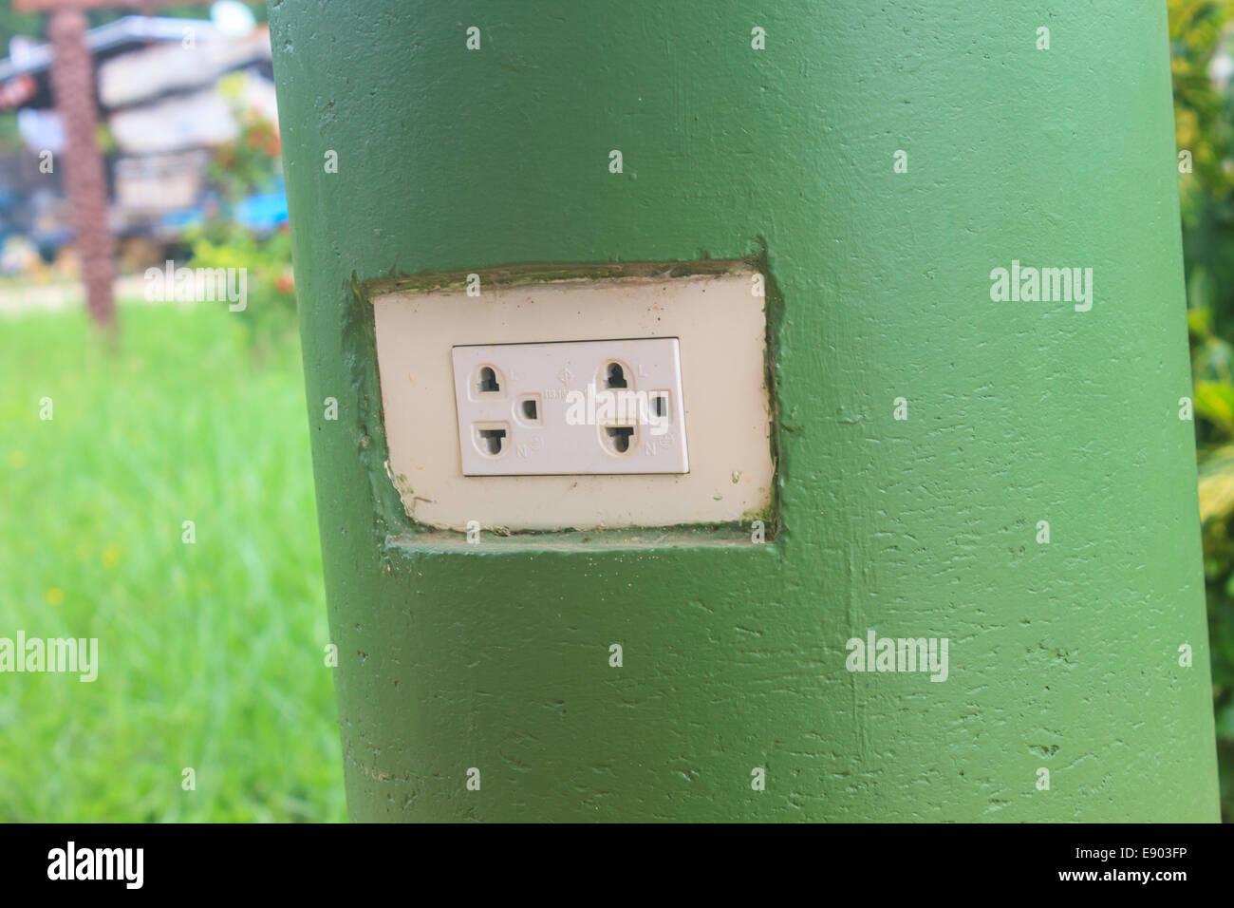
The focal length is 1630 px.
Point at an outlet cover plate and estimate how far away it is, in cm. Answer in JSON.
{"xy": [572, 319], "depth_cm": 49.7}
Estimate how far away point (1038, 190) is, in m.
0.491
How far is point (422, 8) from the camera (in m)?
0.494
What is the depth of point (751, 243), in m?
0.481
